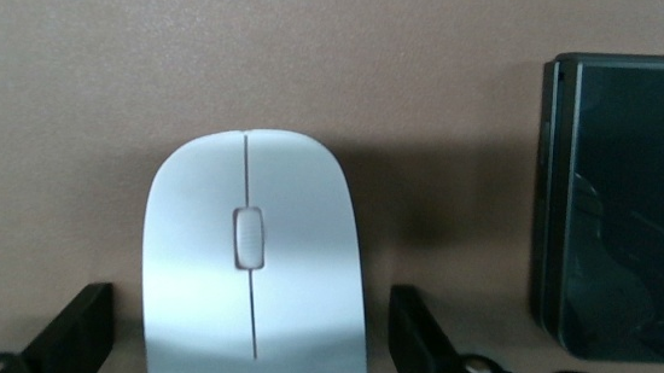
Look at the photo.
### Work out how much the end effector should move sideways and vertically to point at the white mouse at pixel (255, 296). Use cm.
0.3 cm to the right; 1.8 cm up.

